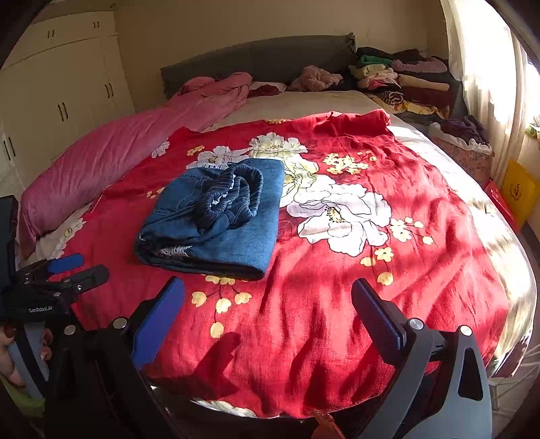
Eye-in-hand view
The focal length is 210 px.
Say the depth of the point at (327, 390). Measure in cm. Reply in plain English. The image puts the point at (327, 390) at a depth of 13.1 cm.
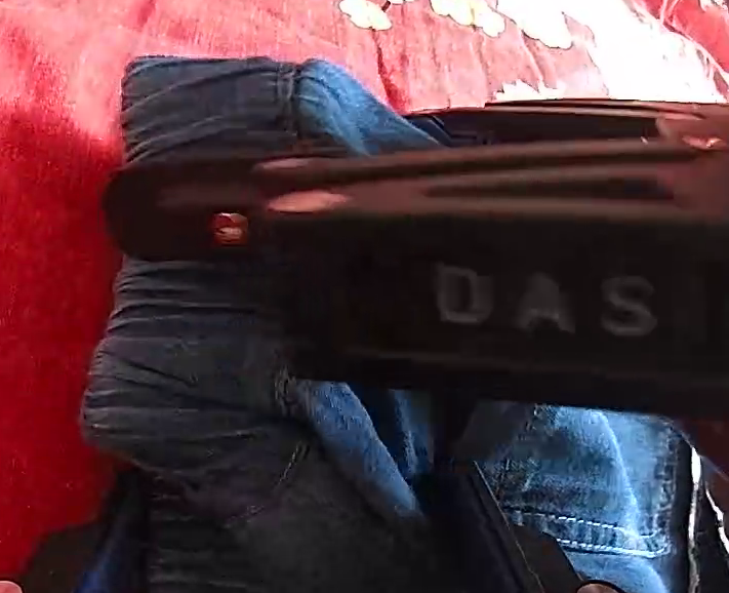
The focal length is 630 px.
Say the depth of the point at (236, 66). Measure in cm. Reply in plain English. The image puts the point at (236, 66) at a depth of 11.4 cm.
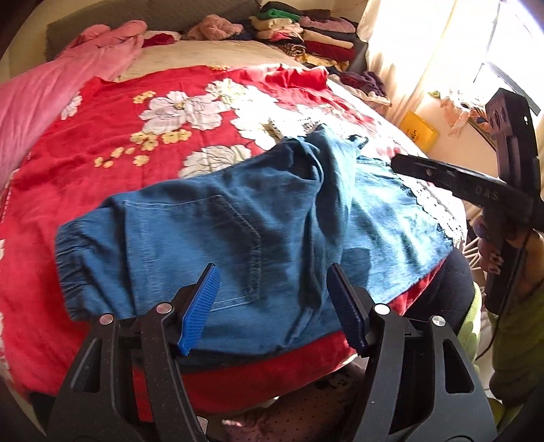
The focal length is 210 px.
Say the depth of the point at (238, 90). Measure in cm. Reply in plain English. The image puts the point at (238, 90) at a depth of 41.4 cm.
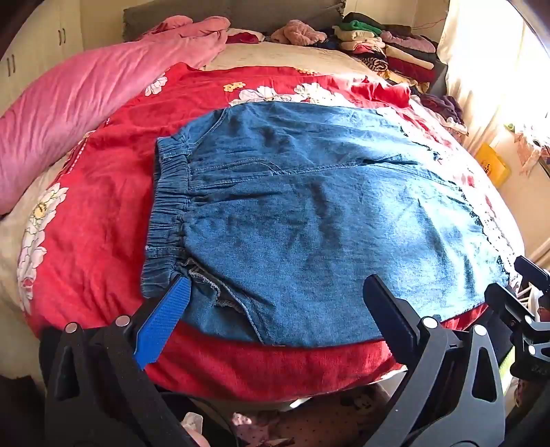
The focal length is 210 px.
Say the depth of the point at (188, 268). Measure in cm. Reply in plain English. The image puts the point at (188, 268) at a depth of 15.5 cm.
